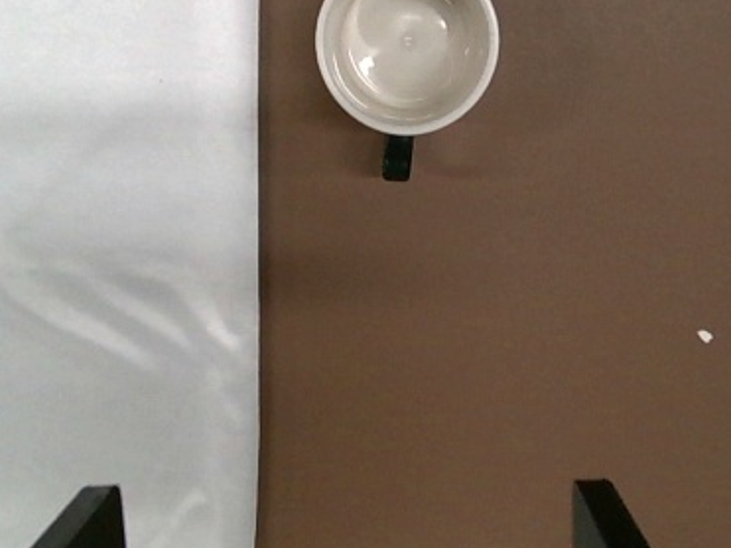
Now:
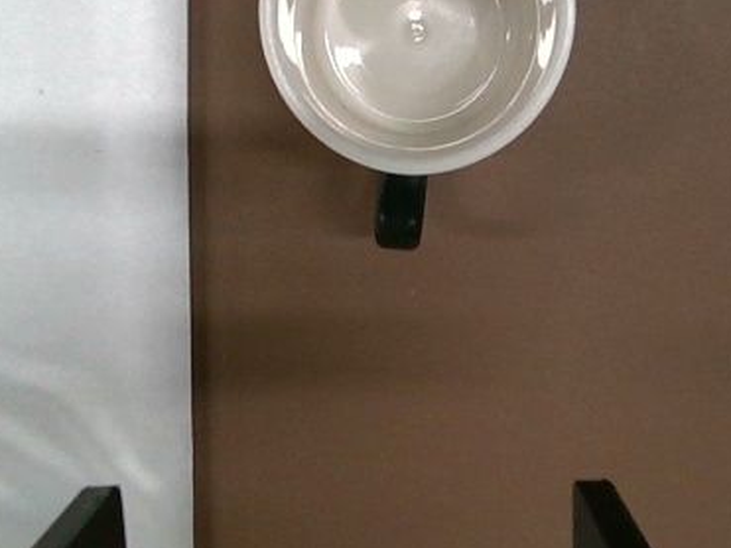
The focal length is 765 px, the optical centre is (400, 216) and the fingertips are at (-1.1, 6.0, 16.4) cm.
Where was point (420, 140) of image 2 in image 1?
[410, 113]
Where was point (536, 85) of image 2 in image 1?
[478, 81]
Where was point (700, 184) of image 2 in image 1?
[593, 141]
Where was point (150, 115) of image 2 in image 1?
[234, 96]
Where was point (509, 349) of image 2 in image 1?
[470, 254]
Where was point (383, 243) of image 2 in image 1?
[387, 178]
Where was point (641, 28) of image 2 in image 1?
[554, 39]
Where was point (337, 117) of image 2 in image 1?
[358, 98]
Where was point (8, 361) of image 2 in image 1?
[136, 261]
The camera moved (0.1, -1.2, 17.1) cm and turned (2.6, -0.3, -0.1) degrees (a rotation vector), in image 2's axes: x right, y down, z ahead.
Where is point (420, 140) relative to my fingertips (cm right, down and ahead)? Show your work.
Same point in image 1: (410, 113)
Lens distortion: small
With the camera's turn undone = (410, 113) rotated by (-2.6, 0.3, 0.1) degrees = (414, 148)
Shift in y = 148 - 140 = 8 px, too small to triangulate
Depth ≈ 29.4 cm
Right of the camera = (x - centre x) * depth / focal length = (420 - 400) * 29.4 / 765 = 0.8 cm
Down from the camera = (y - centre y) * depth / focal length = (140 - 216) * 29.4 / 765 = -2.9 cm
From the fingertips = (right, down, depth) - fingertips = (0.8, -2.9, 29.4) - (-1.1, 6.0, 16.4) = (1.9, -8.9, 13.0) cm
Between the fingers? no
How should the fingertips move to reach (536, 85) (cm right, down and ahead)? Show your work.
Same point in image 1: (478, 81)
Lens distortion: small
With the camera's turn undone = (478, 81) rotated by (-2.6, 0.3, 0.1) degrees = (482, 117)
Shift in x = 482 - 536 = -54 px
Pixels from centre = 482 - 400 = 82 px
Depth = (focal length * move right - pixels from centre * move ahead) / shift = (765 * 0.1 - 82 * 17.1) / (-54) = (76.5 - 1402.2) / (-54) = -1325.7 / (-54) = 24.6 cm
Right of the camera = (x - centre x) * depth / focal length = (536 - 400) * 24.6 / 765 = 4.4 cm
Down from the camera = (y - centre y) * depth / focal length = (85 - 216) * 24.6 / 765 = -4.2 cm
From the fingertips = (right, down, depth) - fingertips = (4.4, -4.2, 24.6) - (-1.1, 6.0, 16.4) = (5.5, -10.2, 8.2) cm
Between the fingers? no
